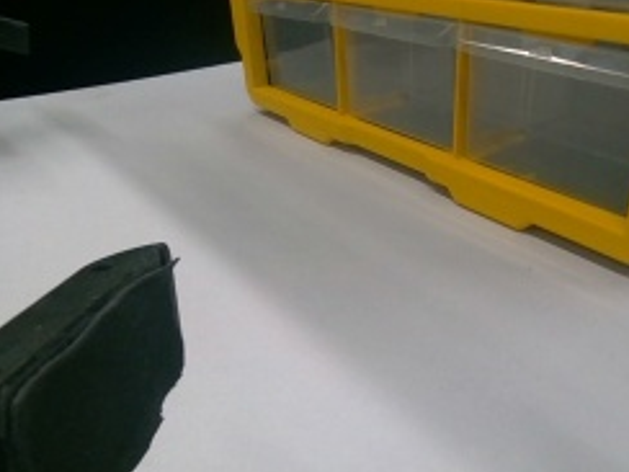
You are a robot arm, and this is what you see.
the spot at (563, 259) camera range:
28 cm
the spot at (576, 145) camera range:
27 cm
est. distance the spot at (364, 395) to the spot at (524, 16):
19 cm
